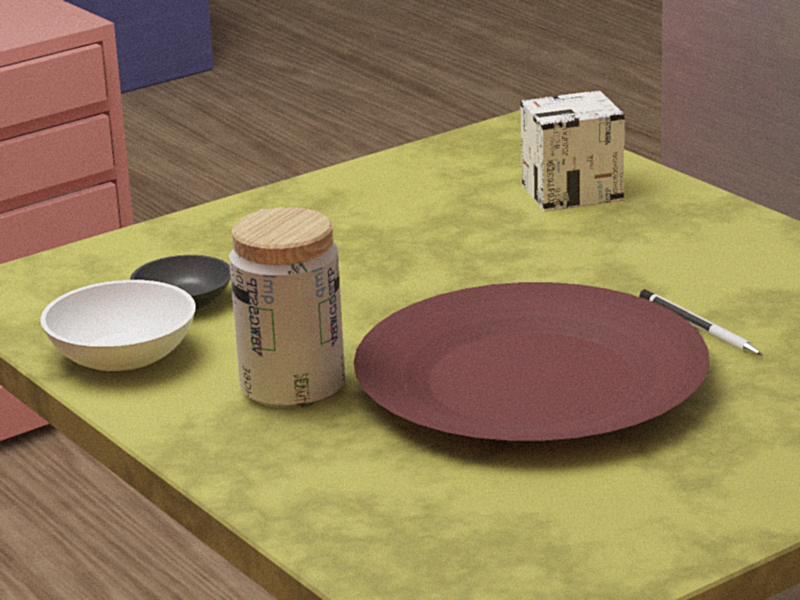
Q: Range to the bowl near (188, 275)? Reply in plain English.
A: By my estimate, the bowl near (188, 275) is 1.71m from the camera.
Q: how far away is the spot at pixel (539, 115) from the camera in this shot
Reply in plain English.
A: The spot at pixel (539, 115) has a depth from the camera of 1.81m.
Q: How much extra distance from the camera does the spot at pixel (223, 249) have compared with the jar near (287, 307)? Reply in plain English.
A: From the camera, the spot at pixel (223, 249) is more distant than the jar near (287, 307) by 0.29m.
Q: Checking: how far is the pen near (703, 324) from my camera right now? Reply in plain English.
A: Measured from the camera, the pen near (703, 324) is 1.60m away.
